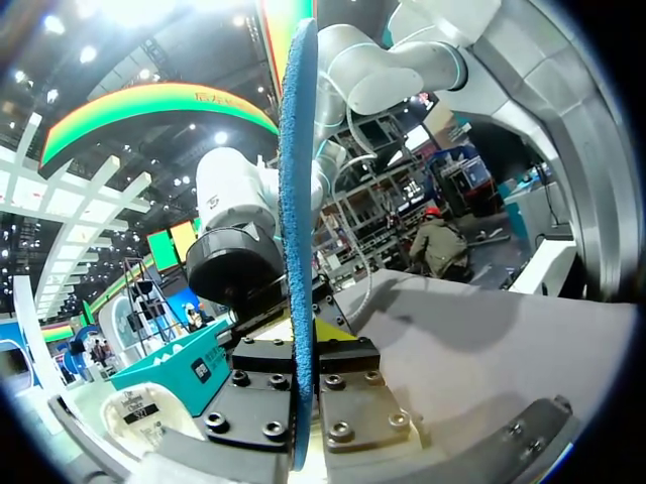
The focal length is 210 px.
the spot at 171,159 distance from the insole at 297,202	625.8 cm.
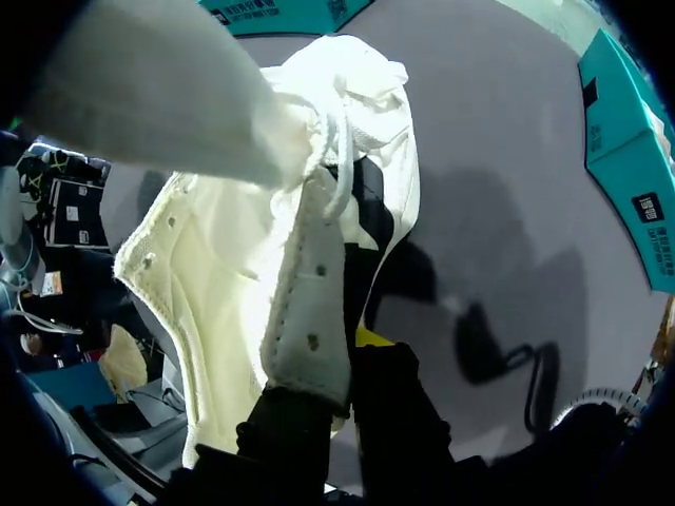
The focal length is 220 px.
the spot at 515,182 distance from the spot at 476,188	5.0 cm.
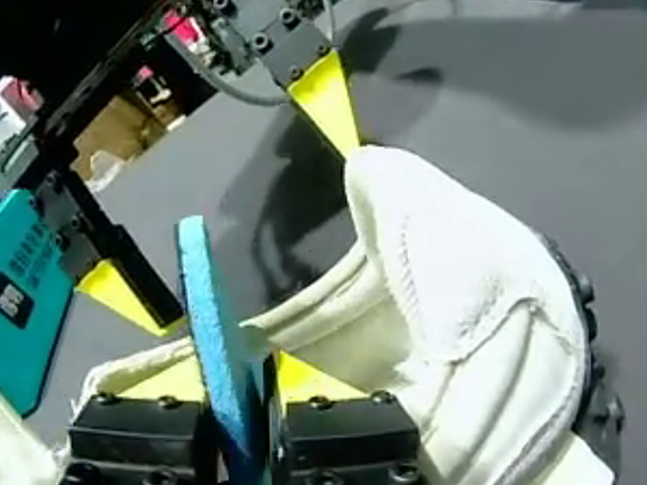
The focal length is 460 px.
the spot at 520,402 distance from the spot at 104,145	318.0 cm.
